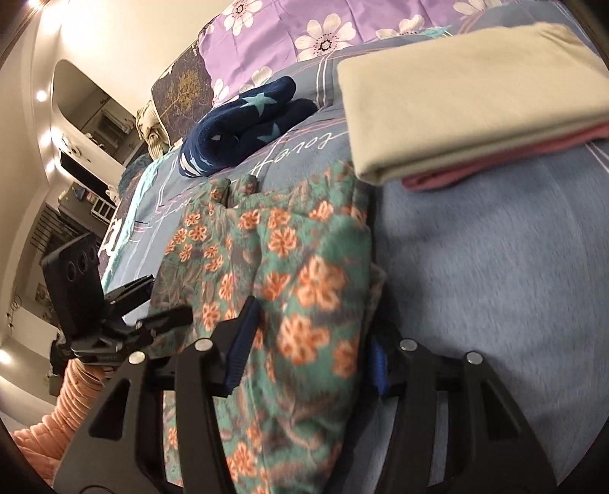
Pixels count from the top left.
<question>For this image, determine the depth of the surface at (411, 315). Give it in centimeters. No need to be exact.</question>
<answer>9 centimeters</answer>
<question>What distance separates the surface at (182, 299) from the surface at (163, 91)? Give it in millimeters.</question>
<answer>1426 millimeters</answer>
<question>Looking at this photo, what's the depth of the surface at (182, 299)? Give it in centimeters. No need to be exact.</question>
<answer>17 centimeters</answer>
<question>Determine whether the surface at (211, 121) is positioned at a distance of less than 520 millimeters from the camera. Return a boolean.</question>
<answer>true</answer>
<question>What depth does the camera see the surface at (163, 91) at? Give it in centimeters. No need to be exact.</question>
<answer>97 centimeters</answer>
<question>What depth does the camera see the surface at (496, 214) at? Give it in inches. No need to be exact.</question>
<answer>3 inches</answer>
